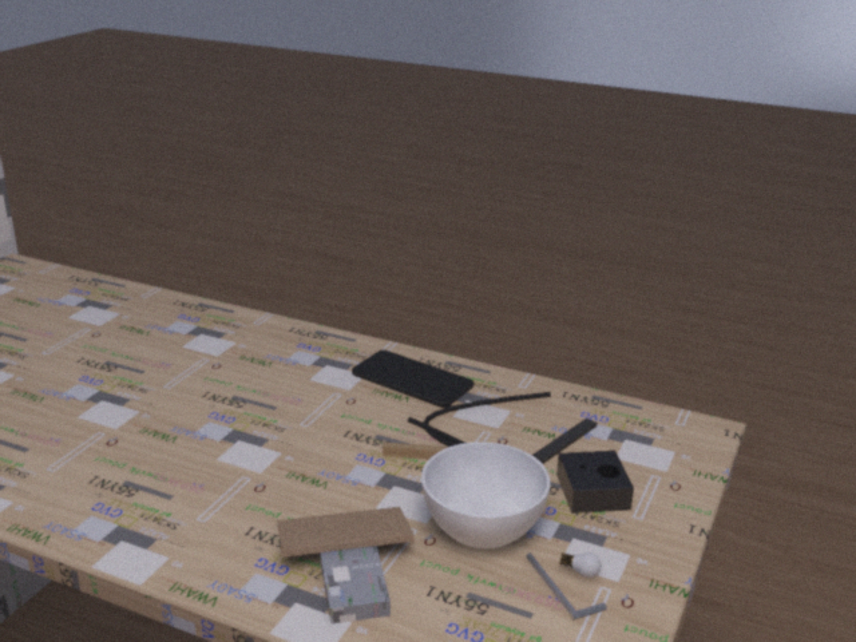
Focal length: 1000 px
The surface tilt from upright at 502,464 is 16°.
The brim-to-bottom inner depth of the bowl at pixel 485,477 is 2 inches.
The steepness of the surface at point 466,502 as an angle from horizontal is 1°.
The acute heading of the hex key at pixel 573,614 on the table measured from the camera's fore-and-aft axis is 23°.
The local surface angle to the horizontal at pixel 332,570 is 1°.
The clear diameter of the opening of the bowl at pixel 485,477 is 5 inches.
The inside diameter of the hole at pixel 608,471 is 1 inch.
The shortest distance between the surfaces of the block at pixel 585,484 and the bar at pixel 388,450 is 5 inches.
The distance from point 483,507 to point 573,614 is 6 inches.
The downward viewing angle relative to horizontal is 26°.
